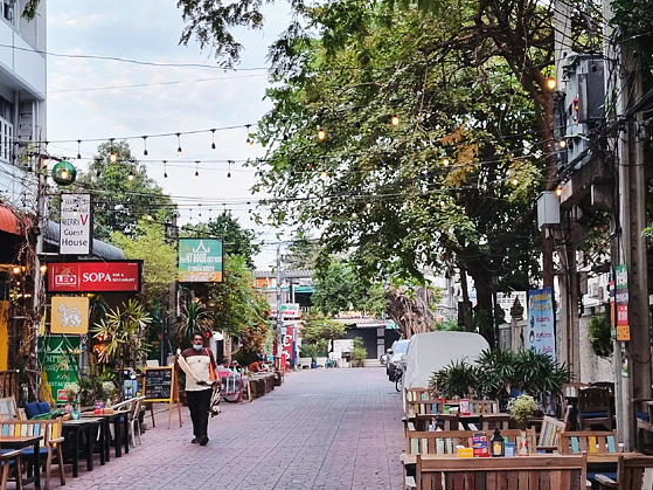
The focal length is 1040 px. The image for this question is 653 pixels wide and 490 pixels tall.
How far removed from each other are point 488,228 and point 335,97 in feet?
25.4

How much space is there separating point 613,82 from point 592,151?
123 centimetres

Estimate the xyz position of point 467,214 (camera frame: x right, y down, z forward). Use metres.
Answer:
(3.47, -0.75, 25.83)

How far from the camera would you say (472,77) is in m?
22.1

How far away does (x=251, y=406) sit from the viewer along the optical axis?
30281 mm

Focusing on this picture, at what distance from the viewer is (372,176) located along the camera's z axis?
72.3ft

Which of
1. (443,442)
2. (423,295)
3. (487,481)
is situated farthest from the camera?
(423,295)

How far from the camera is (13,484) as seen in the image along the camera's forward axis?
13.4m

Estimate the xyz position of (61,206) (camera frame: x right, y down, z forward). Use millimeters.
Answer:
(-4915, -714, 19145)

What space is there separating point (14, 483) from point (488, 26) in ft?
40.4

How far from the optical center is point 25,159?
23689 mm

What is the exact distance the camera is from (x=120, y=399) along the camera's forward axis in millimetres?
23283

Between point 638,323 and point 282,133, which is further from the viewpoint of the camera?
point 282,133

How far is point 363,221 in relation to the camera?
2319 cm

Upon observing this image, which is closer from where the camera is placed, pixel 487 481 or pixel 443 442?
pixel 487 481

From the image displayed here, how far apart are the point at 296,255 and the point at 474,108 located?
53050 millimetres

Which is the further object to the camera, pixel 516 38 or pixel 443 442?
pixel 516 38

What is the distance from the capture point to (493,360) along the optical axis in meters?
19.6

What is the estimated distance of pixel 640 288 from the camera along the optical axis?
12.3m

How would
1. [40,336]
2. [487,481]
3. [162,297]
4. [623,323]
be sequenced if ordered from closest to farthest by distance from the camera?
[487,481]
[623,323]
[40,336]
[162,297]

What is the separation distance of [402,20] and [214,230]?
31080mm

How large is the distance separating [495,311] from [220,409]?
8.33 metres

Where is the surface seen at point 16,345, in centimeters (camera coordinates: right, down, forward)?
(-589, 191, 1962)
